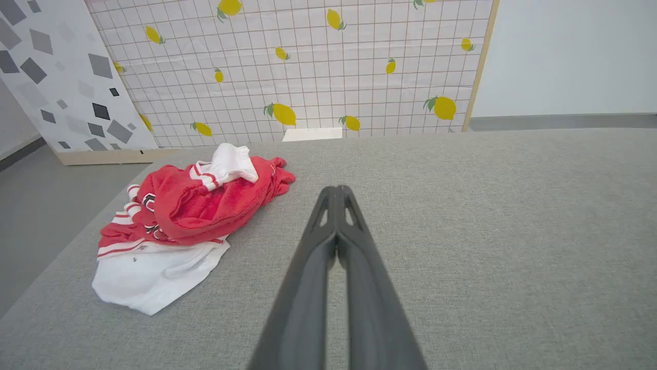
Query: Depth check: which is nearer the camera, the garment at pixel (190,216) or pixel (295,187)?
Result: The garment at pixel (190,216)
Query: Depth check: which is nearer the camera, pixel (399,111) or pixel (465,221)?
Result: Pixel (465,221)
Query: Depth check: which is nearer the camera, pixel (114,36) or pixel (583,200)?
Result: Pixel (583,200)
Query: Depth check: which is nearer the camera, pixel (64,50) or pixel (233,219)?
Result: Pixel (233,219)
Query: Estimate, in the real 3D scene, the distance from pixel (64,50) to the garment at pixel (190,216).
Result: 110.2 cm
